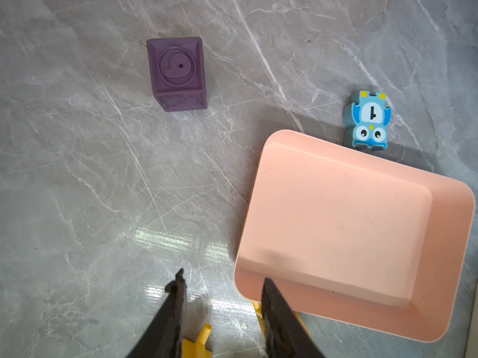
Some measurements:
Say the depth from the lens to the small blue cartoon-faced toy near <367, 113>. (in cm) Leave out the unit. 25.7
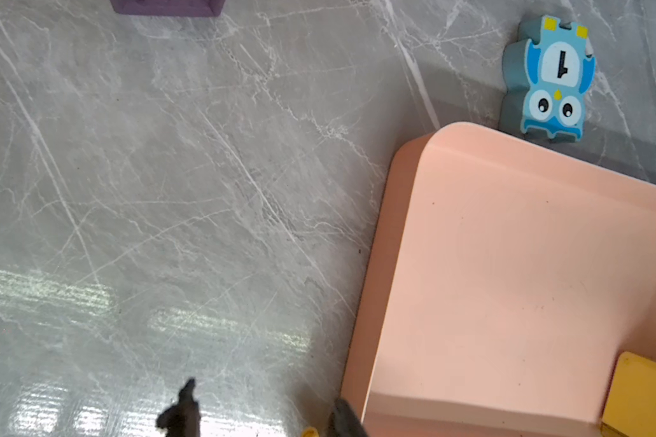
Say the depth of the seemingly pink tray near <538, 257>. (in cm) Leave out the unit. 29.0
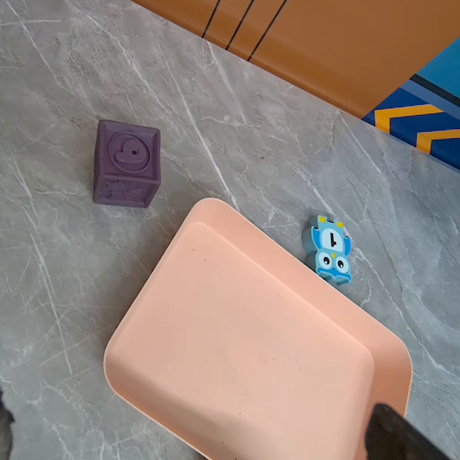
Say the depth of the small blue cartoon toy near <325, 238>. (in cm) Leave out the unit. 41.2
